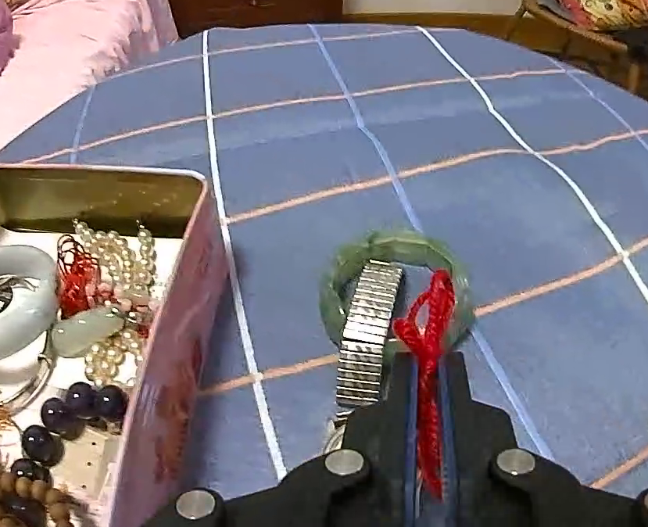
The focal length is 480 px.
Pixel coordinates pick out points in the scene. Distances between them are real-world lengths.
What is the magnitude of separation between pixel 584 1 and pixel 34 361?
127.7cm

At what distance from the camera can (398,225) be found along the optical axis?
23.2 cm

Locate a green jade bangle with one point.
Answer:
[394,251]

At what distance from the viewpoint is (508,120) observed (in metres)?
0.289

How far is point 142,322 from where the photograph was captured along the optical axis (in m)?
0.188

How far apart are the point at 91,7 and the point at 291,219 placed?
106.3 cm

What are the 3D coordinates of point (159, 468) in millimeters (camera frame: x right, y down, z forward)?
(-55, 64, 138)

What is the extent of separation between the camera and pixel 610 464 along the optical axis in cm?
14.7

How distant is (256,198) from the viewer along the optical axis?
247 mm

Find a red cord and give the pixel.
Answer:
(430, 360)

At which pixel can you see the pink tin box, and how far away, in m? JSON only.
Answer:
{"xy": [167, 329], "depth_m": 0.150}

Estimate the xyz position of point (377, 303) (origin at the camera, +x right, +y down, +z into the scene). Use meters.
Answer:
(0.020, 0.015, 0.178)

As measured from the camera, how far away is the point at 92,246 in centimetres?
21.4

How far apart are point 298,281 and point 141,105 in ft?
0.600

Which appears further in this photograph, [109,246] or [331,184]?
[331,184]

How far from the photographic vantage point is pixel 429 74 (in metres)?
0.323

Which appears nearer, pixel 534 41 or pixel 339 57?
pixel 339 57

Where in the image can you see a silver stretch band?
(366, 338)

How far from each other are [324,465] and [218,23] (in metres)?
1.466

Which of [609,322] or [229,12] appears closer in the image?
[609,322]

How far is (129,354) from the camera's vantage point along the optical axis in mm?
185
